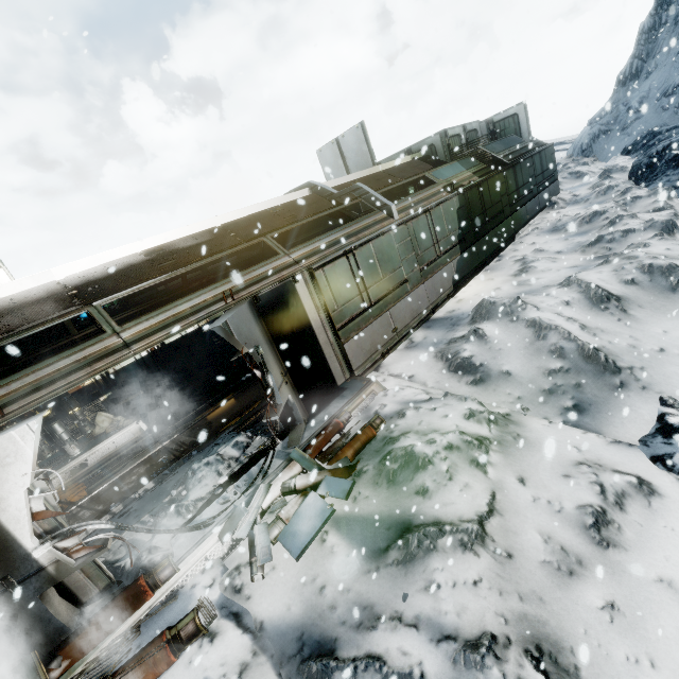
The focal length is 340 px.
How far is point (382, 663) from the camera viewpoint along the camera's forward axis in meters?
3.06

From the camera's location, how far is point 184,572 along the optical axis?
471cm

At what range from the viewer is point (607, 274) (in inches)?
334

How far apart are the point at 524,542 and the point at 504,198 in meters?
13.3

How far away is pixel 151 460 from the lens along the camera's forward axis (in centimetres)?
887

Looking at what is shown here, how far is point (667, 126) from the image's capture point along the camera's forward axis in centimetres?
2223

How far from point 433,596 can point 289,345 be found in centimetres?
467

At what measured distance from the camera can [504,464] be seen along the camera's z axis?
481 cm

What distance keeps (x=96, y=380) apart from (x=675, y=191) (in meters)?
23.5

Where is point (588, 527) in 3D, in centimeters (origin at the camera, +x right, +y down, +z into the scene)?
(288, 218, 393)

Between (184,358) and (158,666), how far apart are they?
36.0 ft

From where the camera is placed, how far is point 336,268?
7.53 meters

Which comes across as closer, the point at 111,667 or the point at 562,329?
the point at 111,667

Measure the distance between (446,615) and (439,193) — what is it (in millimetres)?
11000

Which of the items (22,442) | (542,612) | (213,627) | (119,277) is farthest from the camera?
(119,277)

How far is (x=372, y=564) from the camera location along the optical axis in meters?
4.10

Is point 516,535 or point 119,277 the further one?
point 119,277

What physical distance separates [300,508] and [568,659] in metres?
3.26

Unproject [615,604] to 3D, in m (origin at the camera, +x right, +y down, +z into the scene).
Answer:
(2.79, 2.67, 3.42)

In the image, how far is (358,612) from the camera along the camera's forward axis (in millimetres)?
3672

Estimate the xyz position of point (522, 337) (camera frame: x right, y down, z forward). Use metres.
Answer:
(3.92, -0.03, 7.27)

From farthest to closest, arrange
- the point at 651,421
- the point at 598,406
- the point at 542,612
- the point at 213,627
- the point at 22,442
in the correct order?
the point at 598,406, the point at 651,421, the point at 213,627, the point at 22,442, the point at 542,612
